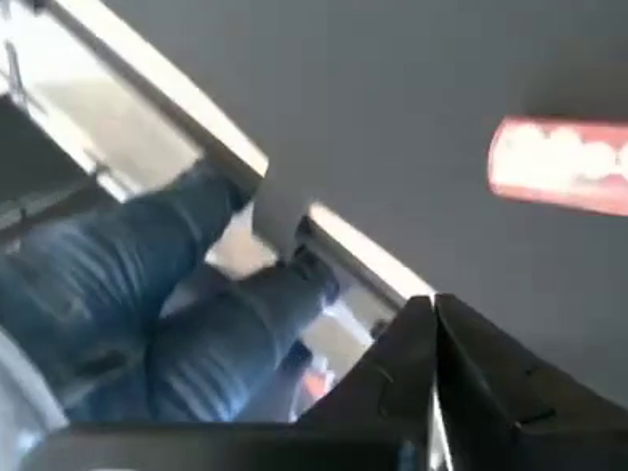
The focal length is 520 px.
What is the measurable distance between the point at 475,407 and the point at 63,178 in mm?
2345

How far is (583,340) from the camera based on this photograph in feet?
0.597

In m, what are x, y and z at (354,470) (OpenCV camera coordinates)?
(0.003, 0.016, 0.035)

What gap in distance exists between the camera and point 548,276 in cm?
17.7

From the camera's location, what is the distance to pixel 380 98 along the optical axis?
18.3 cm

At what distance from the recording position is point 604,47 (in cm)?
12.7

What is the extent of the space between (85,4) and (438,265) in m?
0.214

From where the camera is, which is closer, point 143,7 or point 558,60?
point 558,60

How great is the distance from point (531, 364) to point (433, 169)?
0.408ft

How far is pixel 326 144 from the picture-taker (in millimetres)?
215

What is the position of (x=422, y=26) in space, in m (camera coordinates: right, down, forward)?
(0.034, -0.066, 0.158)

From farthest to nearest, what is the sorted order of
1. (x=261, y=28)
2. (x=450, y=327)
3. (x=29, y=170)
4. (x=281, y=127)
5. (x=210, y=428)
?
(x=29, y=170) > (x=281, y=127) > (x=261, y=28) > (x=450, y=327) > (x=210, y=428)

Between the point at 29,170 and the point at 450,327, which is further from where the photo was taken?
the point at 29,170

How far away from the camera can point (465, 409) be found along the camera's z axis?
7.6cm

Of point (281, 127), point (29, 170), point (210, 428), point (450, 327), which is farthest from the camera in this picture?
point (29, 170)

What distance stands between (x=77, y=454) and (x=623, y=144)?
0.132 m

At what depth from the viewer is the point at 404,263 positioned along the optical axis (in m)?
0.223

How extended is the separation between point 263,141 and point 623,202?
6.19 inches

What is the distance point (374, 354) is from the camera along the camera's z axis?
0.248ft

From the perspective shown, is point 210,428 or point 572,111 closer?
point 210,428

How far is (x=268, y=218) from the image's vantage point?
26.7 centimetres

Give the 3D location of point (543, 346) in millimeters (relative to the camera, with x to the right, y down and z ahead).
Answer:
(91, 44, 196)

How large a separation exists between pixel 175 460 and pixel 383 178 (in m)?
0.176
